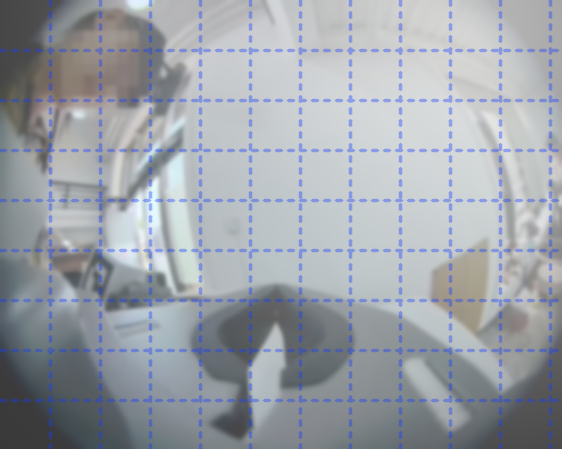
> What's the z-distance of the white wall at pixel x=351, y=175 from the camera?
59 cm
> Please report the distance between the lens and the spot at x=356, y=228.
59 cm
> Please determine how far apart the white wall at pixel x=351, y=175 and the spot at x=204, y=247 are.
102 cm
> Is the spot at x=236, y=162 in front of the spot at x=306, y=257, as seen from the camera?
no
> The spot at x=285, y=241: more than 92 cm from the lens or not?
no
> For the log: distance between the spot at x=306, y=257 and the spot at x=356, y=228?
29 cm
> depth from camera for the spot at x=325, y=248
63 cm
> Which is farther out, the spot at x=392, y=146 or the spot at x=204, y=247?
the spot at x=204, y=247
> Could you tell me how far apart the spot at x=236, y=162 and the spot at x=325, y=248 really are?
74 cm
